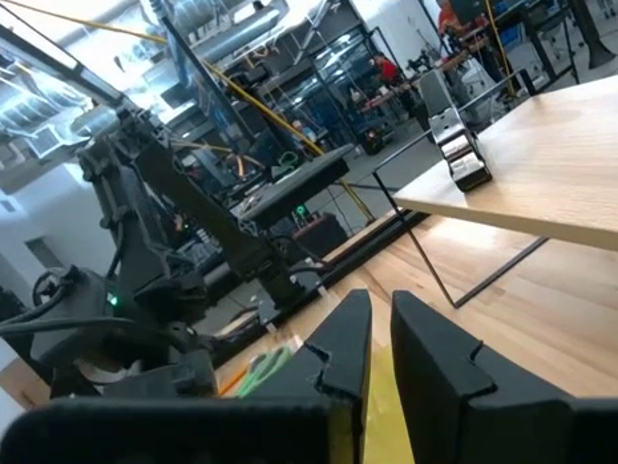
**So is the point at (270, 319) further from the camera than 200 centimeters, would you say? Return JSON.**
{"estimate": false}

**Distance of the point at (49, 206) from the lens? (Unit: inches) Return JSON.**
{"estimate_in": 188.8}

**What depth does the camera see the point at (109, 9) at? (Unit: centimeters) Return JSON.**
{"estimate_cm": 380.1}

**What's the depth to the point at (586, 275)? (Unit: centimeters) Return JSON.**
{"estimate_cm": 38.4}

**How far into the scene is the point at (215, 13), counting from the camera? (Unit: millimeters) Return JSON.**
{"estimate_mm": 4615}

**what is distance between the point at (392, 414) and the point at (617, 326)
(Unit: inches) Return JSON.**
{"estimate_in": 7.6}

